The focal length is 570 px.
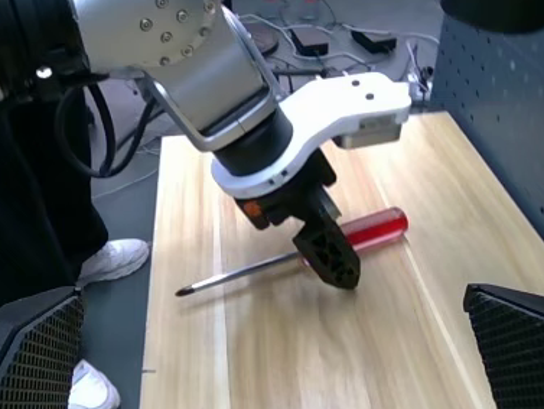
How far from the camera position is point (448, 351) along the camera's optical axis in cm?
34.1

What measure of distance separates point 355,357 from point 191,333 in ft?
0.344

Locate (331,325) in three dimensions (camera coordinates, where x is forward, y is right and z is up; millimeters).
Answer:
(360, 37, -78)

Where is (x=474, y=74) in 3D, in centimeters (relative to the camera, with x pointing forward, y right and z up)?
(54.0, 18.1, 11.6)

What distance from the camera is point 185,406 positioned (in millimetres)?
315

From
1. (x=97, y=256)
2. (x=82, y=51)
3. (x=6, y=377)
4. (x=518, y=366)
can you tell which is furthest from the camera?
(x=97, y=256)

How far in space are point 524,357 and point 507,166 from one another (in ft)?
1.415

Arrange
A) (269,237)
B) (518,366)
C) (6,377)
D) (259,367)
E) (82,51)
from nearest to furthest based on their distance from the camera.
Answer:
(6,377)
(518,366)
(82,51)
(259,367)
(269,237)

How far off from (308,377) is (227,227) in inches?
6.16

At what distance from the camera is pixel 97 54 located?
25.8cm

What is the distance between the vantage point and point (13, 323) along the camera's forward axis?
0.076 m

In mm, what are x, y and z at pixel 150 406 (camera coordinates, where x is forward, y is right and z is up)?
(316, -70, -118)

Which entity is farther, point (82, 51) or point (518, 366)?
point (82, 51)

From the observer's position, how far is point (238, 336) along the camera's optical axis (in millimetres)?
355

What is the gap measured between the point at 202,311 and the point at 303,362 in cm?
7.9

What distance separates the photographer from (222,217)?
458 millimetres

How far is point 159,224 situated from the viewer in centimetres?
45.6

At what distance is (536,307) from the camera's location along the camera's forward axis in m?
0.087

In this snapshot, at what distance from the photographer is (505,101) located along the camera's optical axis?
483 millimetres

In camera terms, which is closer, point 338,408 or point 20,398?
point 20,398

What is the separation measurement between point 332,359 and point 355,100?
153 millimetres

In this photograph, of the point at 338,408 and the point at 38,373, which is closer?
the point at 38,373
